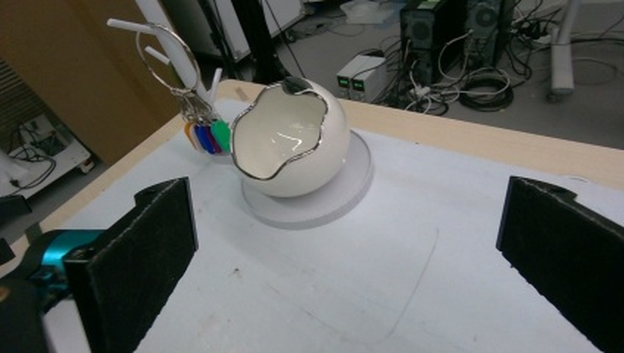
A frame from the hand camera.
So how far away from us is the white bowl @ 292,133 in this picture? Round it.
Maybe 16 in.
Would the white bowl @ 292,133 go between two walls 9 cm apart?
No
